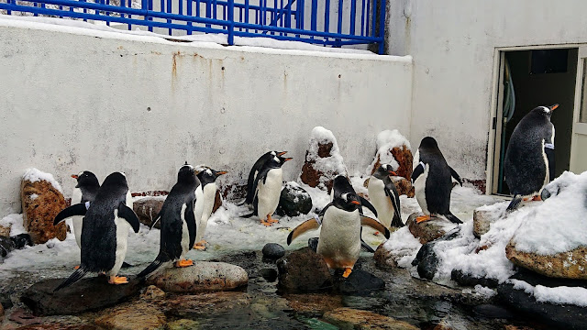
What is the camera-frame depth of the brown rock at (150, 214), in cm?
540.2
